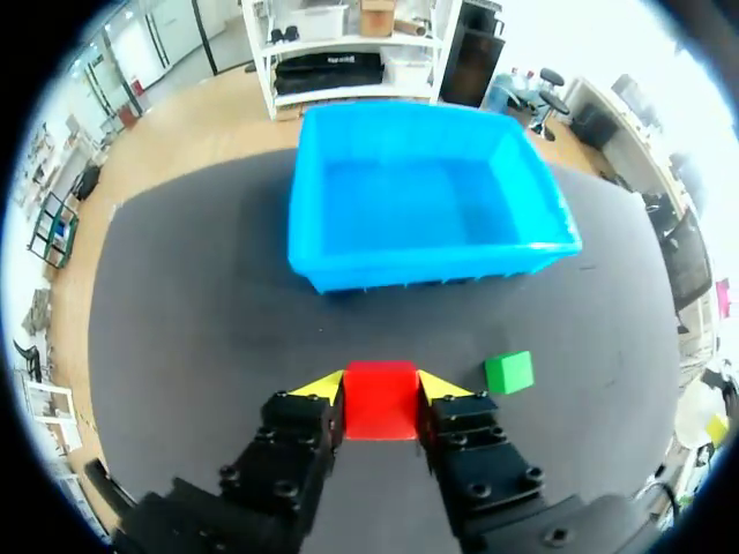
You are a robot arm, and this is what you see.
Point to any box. (427, 263)
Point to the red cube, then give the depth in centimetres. (380, 406), 9.7 centimetres
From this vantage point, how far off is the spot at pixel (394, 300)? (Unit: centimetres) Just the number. 20.3
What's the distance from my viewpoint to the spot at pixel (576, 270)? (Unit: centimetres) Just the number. 22.9
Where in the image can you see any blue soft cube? No blue soft cube in this image
